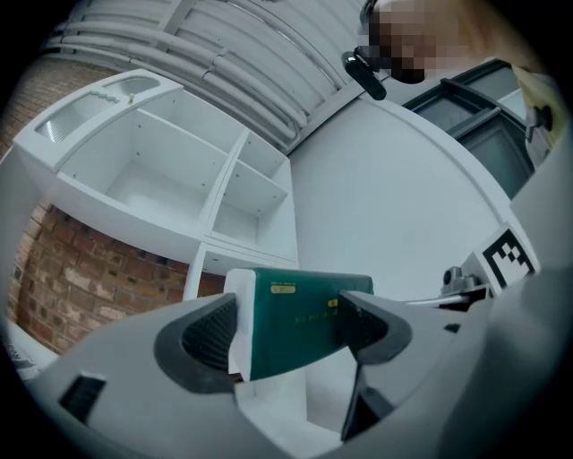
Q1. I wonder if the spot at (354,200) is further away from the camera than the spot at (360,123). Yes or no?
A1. no

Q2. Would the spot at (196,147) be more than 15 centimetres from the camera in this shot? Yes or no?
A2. yes

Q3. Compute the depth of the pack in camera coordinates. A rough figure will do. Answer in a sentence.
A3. The range from the camera to the pack is 7 centimetres.

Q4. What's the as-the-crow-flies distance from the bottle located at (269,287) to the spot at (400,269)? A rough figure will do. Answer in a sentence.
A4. No bottle in view, so I can't say.

